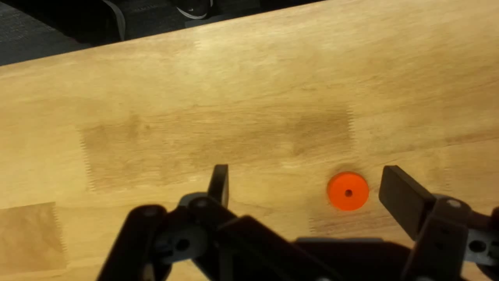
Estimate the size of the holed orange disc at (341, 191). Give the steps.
Physical size ≈ 3.8 cm
Edges: (327, 191), (368, 191)
Apparent size = 368 - 327 = 41 px
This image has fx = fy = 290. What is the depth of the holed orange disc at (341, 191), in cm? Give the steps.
Distance from the camera = focal length * physical size / apparent size = 290 * 3.8 / 41 = 26.9 cm
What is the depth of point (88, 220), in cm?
30.9
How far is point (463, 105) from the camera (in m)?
0.257
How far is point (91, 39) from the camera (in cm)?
92.9
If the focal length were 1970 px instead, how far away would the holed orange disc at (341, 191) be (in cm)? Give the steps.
Distance from the camera = focal length * physical size / apparent size = 1970 * 3.8 / 41 = 182.6 cm
